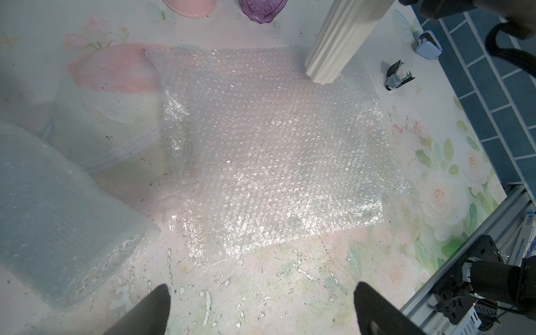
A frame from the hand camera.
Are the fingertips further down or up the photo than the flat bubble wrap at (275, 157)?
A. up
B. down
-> B.
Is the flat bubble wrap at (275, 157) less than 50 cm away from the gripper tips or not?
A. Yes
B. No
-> A.
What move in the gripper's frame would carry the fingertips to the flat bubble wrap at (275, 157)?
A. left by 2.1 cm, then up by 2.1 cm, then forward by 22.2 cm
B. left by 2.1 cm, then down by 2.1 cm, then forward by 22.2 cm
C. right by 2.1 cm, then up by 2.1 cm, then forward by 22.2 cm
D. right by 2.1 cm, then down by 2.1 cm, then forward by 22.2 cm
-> D.
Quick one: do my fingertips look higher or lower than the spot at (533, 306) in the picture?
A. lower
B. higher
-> B.
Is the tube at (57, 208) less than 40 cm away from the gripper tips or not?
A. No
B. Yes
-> B.
